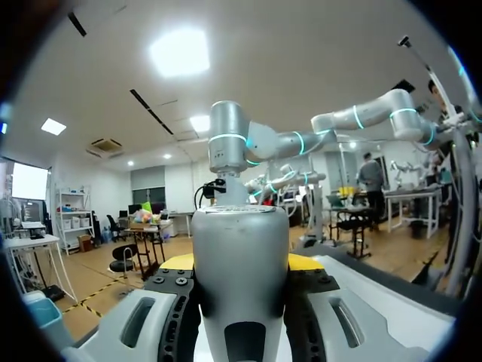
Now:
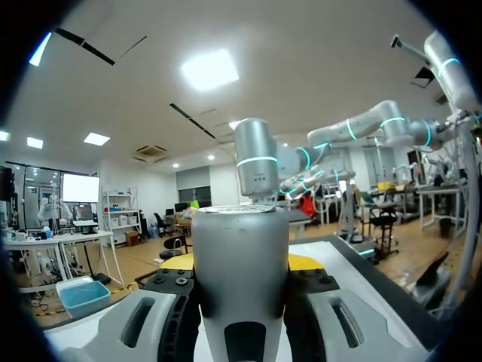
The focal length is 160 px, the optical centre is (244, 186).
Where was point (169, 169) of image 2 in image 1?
[123, 167]
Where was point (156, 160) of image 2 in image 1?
[111, 156]
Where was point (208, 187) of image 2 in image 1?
[162, 188]
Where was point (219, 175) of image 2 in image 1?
[174, 176]
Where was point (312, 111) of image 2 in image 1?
[279, 112]
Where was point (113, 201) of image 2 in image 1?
[66, 200]
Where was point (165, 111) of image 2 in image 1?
[124, 99]
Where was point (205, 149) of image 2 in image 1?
[162, 147]
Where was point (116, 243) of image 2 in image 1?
[69, 249]
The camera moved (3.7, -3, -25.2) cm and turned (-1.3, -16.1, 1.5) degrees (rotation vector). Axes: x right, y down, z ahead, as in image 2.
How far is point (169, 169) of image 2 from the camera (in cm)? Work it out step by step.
In image 1: (123, 167)
Lens distortion: too large to triangulate
Depth ≈ 534.3 cm
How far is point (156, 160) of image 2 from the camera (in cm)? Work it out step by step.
In image 1: (111, 156)
Lens distortion: too large to triangulate
Depth ≈ 449.6 cm
